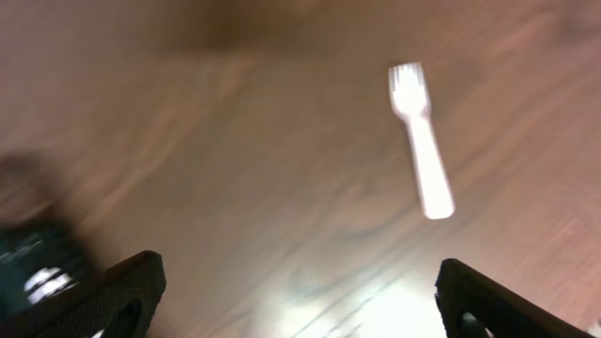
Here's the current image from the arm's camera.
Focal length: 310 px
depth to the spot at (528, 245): 312 millimetres
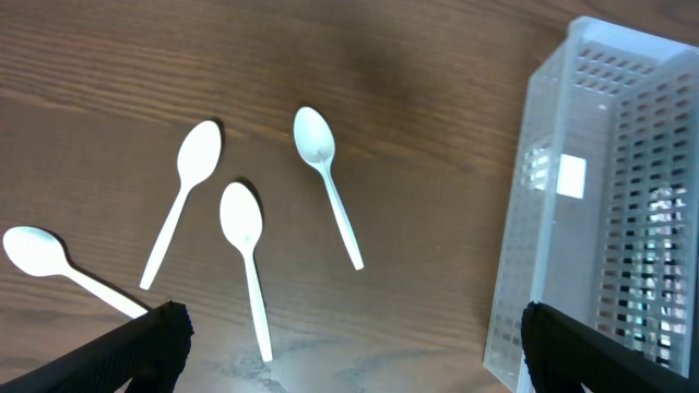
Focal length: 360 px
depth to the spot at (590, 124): 399 millimetres
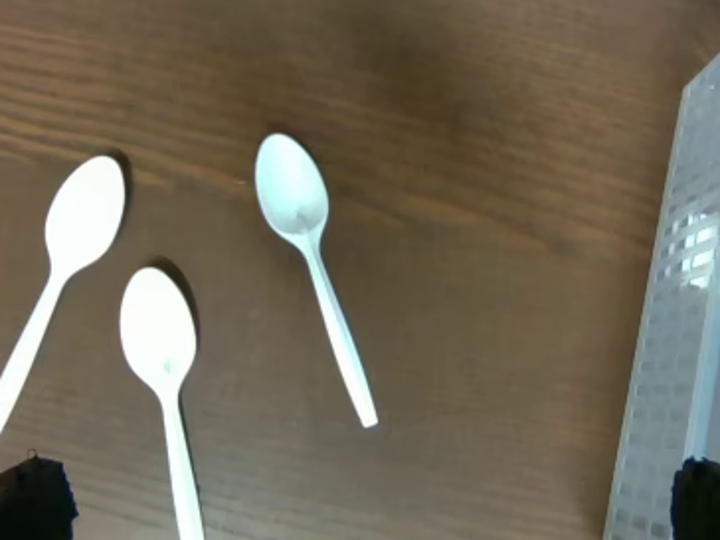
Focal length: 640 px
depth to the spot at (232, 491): 340 millimetres
